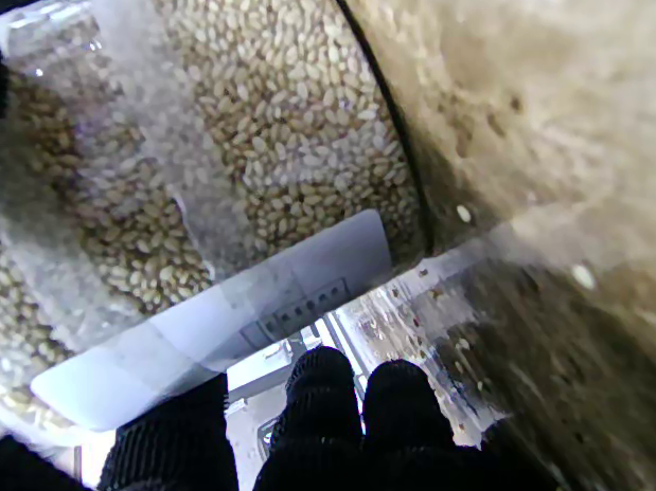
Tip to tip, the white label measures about 5.5 cm.
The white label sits 8.5 cm from the camera.
